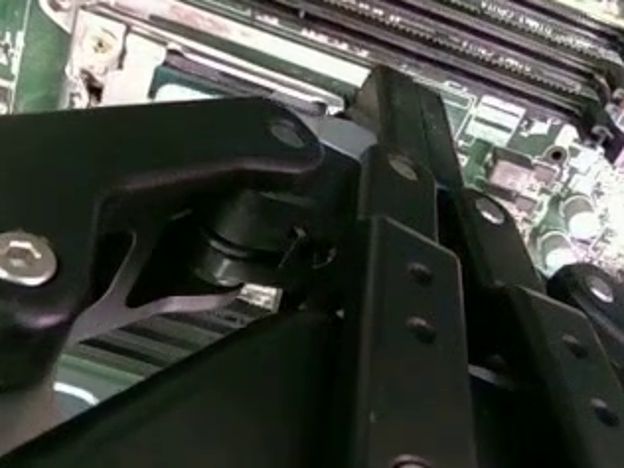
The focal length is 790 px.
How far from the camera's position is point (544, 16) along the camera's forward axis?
0.168m

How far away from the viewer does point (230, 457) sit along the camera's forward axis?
2.70 inches

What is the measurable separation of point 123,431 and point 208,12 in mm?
130

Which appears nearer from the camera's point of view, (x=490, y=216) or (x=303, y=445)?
(x=303, y=445)

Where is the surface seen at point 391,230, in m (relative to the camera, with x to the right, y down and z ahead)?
(0.010, -0.001, 0.095)

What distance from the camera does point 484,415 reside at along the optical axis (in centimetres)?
8.7

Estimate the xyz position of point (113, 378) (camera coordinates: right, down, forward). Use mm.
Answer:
(-61, 44, 247)

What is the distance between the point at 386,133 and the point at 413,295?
0.050 meters

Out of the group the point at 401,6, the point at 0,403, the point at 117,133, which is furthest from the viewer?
the point at 401,6

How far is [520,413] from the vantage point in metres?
0.088

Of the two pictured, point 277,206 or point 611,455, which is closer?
point 611,455

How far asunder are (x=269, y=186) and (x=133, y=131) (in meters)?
0.020

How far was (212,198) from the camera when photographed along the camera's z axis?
0.103 m

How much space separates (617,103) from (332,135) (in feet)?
0.261

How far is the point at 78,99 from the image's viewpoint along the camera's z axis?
18.8 centimetres

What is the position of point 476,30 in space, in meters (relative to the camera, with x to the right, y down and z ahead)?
(0.037, -0.046, 0.173)

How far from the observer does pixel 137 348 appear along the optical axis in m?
0.239

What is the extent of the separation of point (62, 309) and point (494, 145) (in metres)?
0.143

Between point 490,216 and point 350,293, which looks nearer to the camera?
point 350,293

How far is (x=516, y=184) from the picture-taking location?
19.3 centimetres

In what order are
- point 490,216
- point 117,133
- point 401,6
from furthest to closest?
point 401,6, point 490,216, point 117,133

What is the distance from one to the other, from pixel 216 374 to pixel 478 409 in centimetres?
3.0

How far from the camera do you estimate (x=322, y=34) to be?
175 mm
